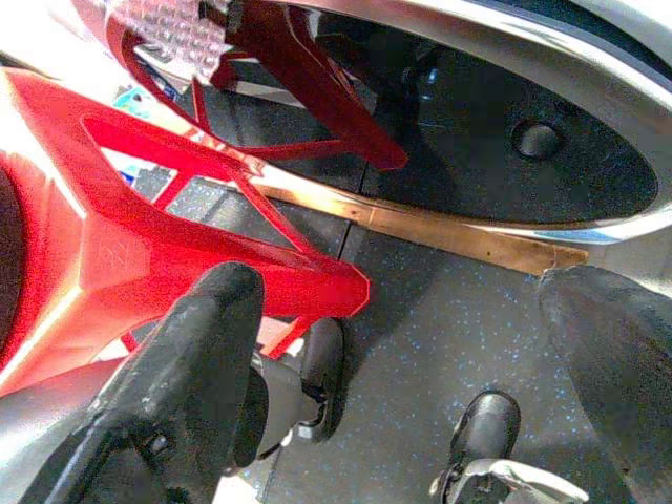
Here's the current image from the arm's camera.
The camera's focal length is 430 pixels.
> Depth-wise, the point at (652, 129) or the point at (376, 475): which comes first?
point at (652, 129)
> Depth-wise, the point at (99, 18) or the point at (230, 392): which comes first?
point at (230, 392)
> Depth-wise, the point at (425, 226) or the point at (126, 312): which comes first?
point at (126, 312)
